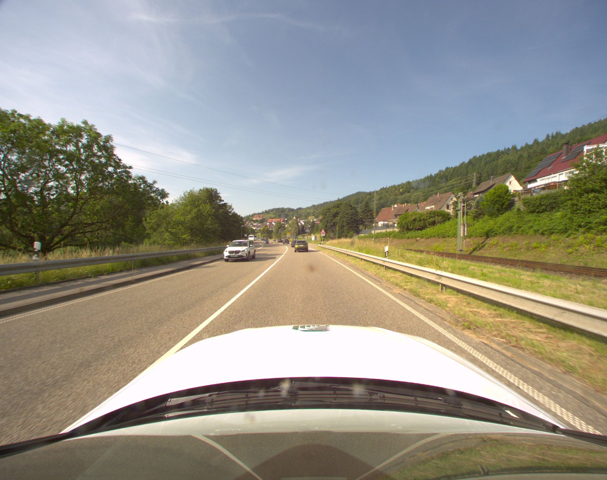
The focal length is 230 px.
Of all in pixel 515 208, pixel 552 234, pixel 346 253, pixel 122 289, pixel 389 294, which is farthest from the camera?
pixel 515 208

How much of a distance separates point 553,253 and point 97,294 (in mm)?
29720

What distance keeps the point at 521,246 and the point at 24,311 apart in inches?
1336

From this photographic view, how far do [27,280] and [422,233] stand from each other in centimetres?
5298

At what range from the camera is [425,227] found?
5142 cm

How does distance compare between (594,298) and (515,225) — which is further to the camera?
(515,225)

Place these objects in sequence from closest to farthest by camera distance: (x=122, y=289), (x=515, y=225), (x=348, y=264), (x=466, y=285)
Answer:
(x=466, y=285) → (x=122, y=289) → (x=348, y=264) → (x=515, y=225)

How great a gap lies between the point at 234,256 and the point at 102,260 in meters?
8.70

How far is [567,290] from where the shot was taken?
18.0 ft

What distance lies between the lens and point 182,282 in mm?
8738

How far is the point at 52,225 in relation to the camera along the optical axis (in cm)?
1997

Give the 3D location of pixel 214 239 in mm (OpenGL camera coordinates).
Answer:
(-13077, -168, -31930)

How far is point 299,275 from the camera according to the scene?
980cm

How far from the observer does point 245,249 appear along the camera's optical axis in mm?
17778

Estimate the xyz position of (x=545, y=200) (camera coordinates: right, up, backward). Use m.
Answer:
(26.76, 4.29, -25.50)

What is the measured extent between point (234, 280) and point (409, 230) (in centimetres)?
5710

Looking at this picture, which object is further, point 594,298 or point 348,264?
point 348,264

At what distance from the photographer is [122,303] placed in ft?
18.8

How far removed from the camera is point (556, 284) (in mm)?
5950

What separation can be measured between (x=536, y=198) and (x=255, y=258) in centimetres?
3243

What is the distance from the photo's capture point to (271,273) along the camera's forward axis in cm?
1034

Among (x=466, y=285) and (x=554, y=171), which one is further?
(x=554, y=171)

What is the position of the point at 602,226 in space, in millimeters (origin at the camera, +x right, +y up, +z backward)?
(22838, 916, -17580)
